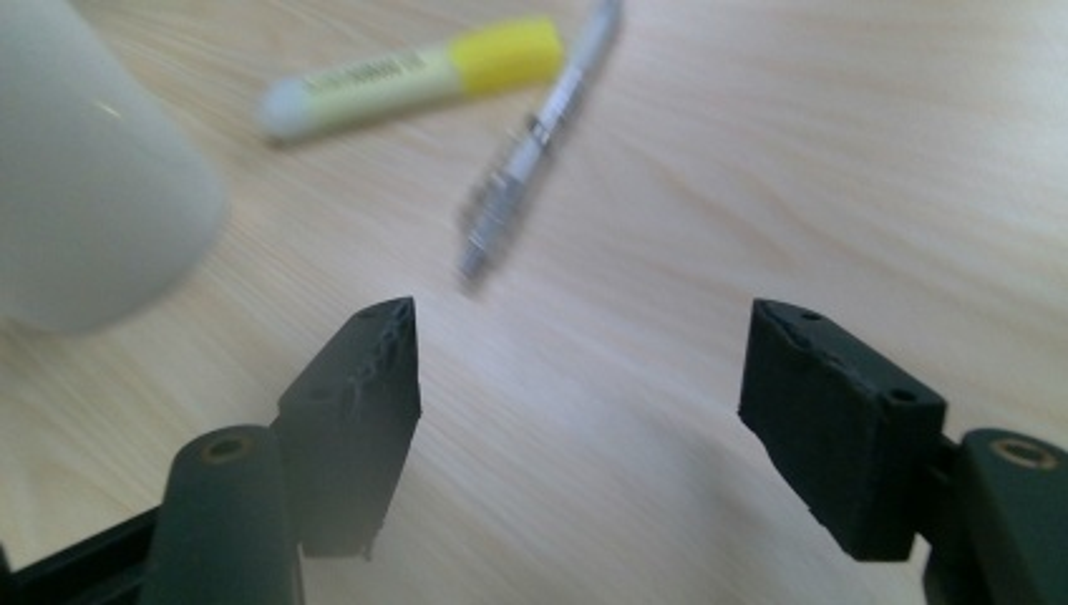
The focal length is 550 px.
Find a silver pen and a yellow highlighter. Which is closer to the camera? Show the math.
Silver pen: at (499, 197), depth ≈ 17.0 cm
Yellow highlighter: at (502, 56), depth ≈ 20.4 cm
Depths: 17.0 < 20.4
Closer: silver pen
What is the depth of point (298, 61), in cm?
24.9
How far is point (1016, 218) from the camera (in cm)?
15.0
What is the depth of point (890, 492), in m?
0.070
